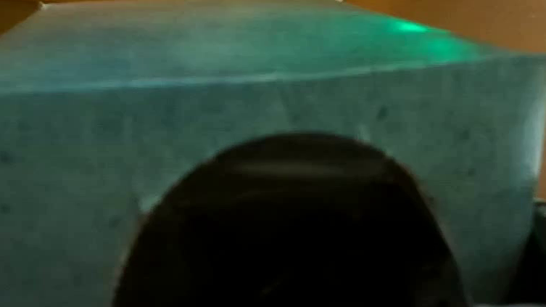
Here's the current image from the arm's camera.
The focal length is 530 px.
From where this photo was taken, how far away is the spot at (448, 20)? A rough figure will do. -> 34 centimeters.
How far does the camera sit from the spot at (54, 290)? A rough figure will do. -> It's roughly 9 centimeters from the lens.
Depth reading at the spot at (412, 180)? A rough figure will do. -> 10 centimeters from the camera.
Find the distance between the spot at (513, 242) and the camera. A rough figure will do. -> It's 11 centimeters away.
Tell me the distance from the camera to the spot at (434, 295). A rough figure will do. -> It's about 9 centimeters away.
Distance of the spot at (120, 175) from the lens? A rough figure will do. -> Somewhere near 9 centimeters.
